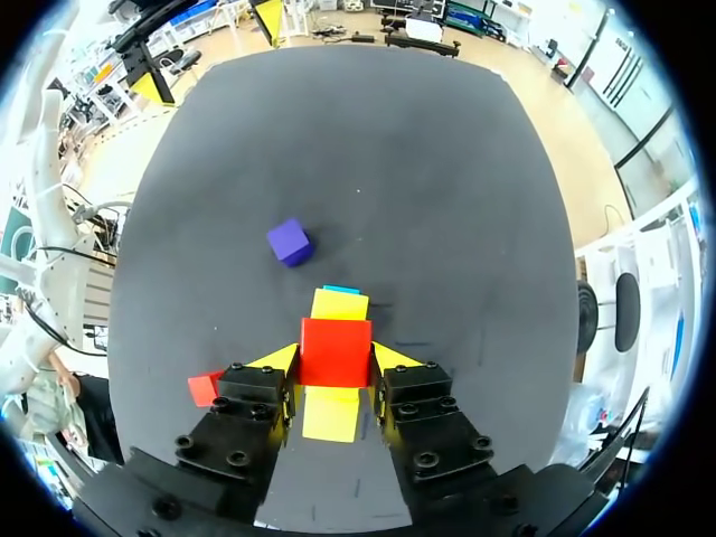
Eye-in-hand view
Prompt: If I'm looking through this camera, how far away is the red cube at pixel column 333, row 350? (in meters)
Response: About 0.099 m.

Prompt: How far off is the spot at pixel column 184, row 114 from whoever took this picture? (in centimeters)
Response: About 30.4 cm.

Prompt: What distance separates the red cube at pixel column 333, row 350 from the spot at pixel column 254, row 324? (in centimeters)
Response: About 14.2 cm.

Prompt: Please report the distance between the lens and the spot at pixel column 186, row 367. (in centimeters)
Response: About 20.2 cm.

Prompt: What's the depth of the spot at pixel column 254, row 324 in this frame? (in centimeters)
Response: About 21.3 cm.

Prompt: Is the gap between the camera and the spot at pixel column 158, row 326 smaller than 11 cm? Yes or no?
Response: No.

